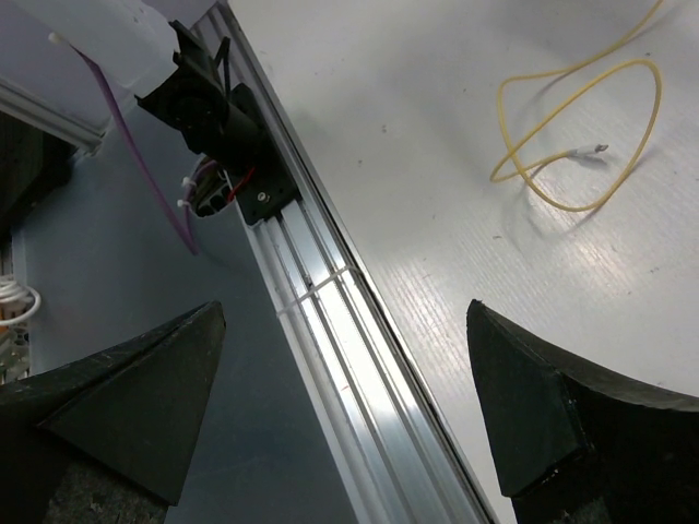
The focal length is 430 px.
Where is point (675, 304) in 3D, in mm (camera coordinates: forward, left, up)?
(276, -206, -29)

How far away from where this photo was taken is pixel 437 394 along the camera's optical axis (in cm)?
33.3

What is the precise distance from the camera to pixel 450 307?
347mm

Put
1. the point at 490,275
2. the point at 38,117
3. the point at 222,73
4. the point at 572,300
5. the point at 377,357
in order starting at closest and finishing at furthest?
the point at 572,300 < the point at 490,275 < the point at 377,357 < the point at 222,73 < the point at 38,117

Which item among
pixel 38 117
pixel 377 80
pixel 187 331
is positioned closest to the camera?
pixel 187 331

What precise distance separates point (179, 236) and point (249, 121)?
170mm

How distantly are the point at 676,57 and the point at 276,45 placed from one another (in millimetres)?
430

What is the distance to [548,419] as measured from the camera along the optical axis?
0.273ft

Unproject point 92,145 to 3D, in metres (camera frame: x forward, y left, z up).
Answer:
(0.684, 0.428, 0.183)

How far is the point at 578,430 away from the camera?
2.83 inches

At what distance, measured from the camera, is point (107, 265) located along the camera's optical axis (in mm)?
589

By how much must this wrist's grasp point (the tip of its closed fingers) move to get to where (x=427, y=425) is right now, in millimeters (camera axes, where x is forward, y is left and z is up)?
(181, -59, -109)

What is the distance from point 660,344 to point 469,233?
0.501 feet

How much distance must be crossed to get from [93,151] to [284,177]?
1.411 feet

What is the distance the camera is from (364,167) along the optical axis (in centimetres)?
42.7

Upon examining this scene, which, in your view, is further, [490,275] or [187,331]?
[490,275]

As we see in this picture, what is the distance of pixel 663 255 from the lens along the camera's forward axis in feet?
0.94

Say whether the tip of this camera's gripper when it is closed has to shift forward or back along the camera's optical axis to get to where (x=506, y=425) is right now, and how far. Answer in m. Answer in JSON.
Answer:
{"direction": "back", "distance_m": 0.042}

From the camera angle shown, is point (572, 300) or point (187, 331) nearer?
point (187, 331)

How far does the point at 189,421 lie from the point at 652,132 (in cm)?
35.2

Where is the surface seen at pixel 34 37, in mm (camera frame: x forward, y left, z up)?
(565, 430, 295)

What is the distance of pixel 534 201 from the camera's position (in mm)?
338

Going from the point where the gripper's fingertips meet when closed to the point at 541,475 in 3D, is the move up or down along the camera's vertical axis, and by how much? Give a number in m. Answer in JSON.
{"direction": "down", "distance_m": 0.026}

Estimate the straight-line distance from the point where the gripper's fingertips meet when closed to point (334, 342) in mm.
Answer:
246

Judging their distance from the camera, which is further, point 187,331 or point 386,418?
point 386,418

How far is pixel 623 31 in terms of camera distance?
0.34m

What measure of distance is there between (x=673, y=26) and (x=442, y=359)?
0.31 m
